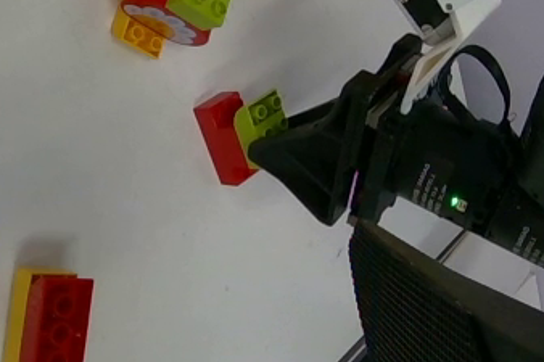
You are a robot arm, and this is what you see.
**If you rotated this photo by 180 degrees, would the small red plastic brick at pixel (53, 346) be the lower of the two, compared with the lego at pixel (132, 32)?**
no

**If the lego at pixel (132, 32) swapped spots with whatever lies at the centre of the frame, would the lego at pixel (132, 32) head right or left?**
right

**If the lego at pixel (132, 32) were slid sideways to the farther side edge of the photo, which edge would it reach, right or left?**
right

**If the camera had to face the small red plastic brick at pixel (53, 346) squarely, which way would it rotate, right or left?**
left

